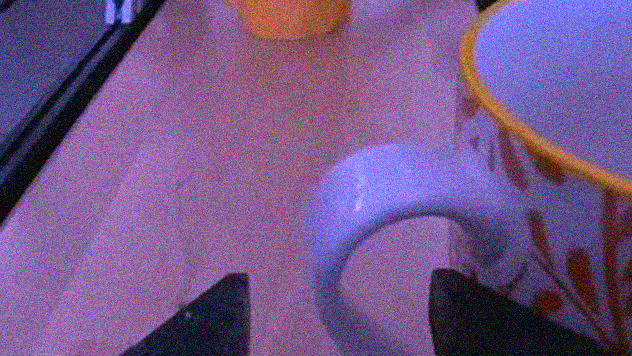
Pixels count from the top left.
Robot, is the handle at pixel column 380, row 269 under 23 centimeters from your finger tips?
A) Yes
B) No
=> A) Yes
